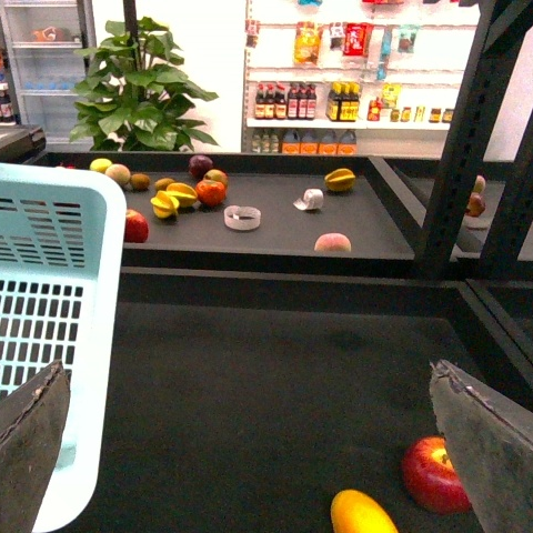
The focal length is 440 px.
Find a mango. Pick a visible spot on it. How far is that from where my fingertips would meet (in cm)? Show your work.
Where the fingertips would meet: pixel (238, 371), depth ≈ 10.0 cm
Mango: pixel (361, 514), depth ≈ 46.2 cm
Forward = object depth - fingertip depth = 46.2 - 10.0 = 36.2 cm
Right of the fingertips ≈ 15.9 cm
Down from the fingertips ≈ 23.4 cm
Total distance = √(forward² + right² + down²) = √(36.2² + 15.9² + 23.4²) = 45.9 cm
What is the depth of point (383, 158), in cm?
151.0
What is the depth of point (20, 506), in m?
0.08
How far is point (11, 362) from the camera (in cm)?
50.4
